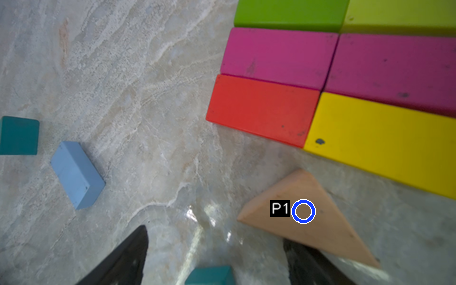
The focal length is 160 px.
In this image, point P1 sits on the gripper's right.
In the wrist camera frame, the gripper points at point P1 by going up.
